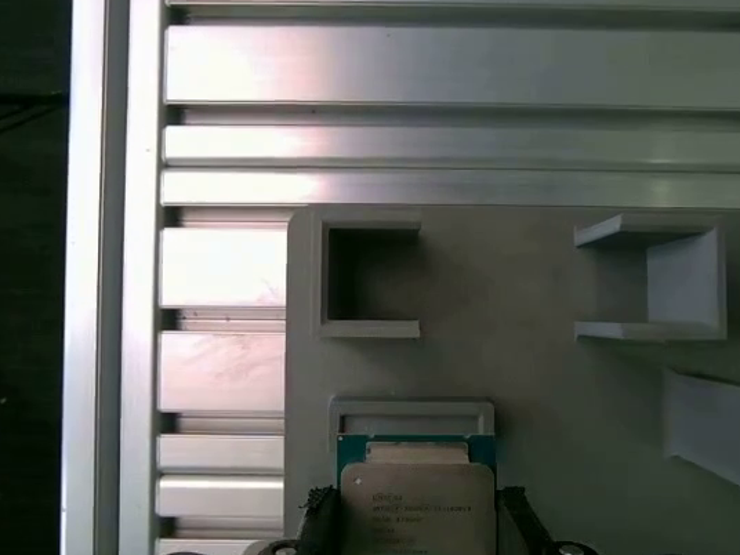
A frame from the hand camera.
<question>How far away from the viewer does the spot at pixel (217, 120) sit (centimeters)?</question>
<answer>I'd estimate 21.8 centimeters.</answer>
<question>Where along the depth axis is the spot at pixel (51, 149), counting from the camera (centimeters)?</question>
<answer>Close to 109.4 centimeters.</answer>
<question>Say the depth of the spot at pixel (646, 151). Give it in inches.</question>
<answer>About 8.3 inches.</answer>
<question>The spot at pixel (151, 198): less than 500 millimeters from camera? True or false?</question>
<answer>True</answer>
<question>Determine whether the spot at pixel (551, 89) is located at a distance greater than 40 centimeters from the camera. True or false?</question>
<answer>False</answer>
